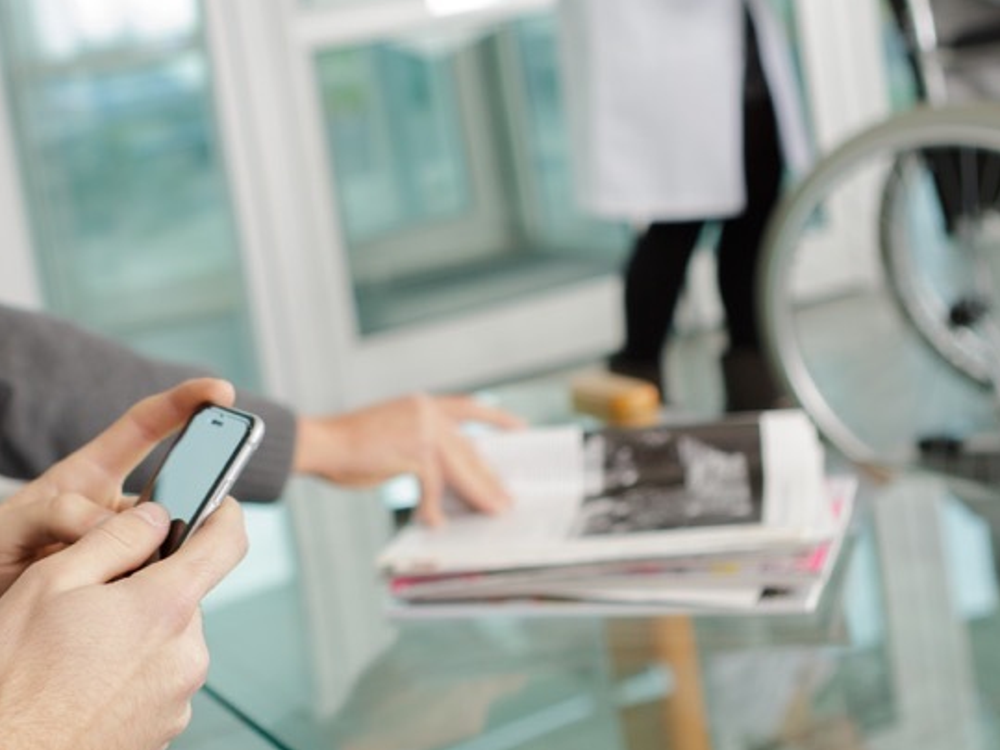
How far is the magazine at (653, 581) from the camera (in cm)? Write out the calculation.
Edge pixels: (395, 613), (855, 508)
Real size ≈ 31.5 cm
Apparent size = √((855 - 395)² + (613 - 508)²) = 472 px
Focal length ≈ 1810 px
Distance = focal length × real size / apparent size = 1810 × 31.5 / 472 = 120.8 cm
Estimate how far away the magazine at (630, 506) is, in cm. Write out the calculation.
Edge pixels: (380, 555), (826, 517)
Real size ≈ 31.9 cm
Apparent size = √((826 - 380)² + (555 - 517)²) = 448 px
Distance = focal length × real size / apparent size = 1810 × 31.9 / 448 = 128.9 cm
